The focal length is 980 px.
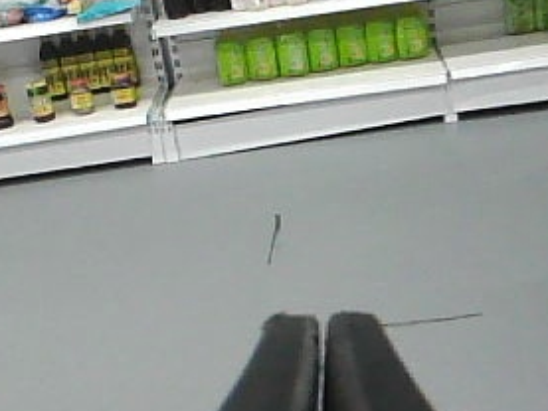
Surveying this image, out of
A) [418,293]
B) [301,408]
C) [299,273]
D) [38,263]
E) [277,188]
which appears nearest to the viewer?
[301,408]

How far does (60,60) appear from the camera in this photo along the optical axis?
3.264m

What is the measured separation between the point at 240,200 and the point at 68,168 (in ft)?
2.340

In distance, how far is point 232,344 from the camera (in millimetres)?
2005

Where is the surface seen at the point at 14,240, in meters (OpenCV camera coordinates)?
(-0.700, 0.091, 2.707)

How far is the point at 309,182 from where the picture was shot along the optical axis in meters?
2.743

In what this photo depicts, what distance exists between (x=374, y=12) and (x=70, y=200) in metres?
1.114

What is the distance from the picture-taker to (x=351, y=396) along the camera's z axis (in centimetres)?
9.6

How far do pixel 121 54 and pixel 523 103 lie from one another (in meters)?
1.321

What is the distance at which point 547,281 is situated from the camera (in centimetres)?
202.9

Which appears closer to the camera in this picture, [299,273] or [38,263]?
[299,273]

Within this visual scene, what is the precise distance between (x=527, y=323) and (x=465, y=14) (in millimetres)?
1622

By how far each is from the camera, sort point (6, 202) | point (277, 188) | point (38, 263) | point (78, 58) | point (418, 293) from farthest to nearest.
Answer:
point (78, 58), point (6, 202), point (277, 188), point (38, 263), point (418, 293)

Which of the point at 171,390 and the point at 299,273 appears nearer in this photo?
the point at 171,390

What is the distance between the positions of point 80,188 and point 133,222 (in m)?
0.382

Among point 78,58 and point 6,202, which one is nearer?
point 6,202

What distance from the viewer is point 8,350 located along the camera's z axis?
84.26 inches

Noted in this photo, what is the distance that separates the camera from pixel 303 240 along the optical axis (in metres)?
2.401

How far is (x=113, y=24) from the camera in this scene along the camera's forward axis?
2.982 meters

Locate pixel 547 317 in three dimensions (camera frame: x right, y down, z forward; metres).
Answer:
(0.530, 0.217, 1.903)

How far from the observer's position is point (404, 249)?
2268mm

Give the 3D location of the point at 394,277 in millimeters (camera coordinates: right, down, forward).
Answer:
(264, 159, 2156)

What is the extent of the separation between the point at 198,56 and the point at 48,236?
0.957 meters
